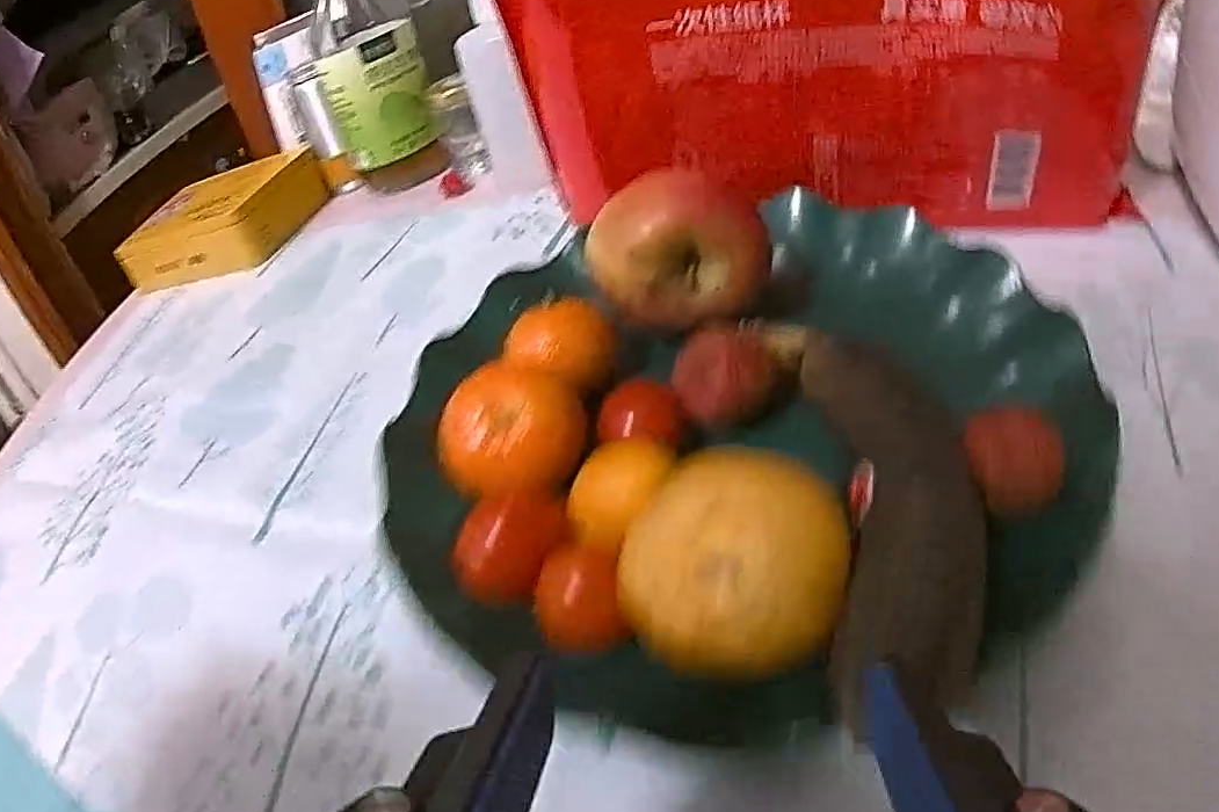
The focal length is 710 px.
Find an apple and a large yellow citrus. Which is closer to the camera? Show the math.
Apple: at (679, 246), depth ≈ 23.5 cm
Large yellow citrus: at (732, 560), depth ≈ 15.4 cm
Compare the depths: 15.4 < 23.5
Closer to the camera: large yellow citrus
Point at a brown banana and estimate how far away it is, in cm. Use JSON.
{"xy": [911, 522], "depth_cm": 16.3}
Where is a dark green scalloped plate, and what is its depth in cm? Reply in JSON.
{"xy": [1043, 334], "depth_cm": 23.0}
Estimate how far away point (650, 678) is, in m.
0.18
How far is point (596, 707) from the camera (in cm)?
16.4
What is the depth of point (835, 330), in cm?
26.8
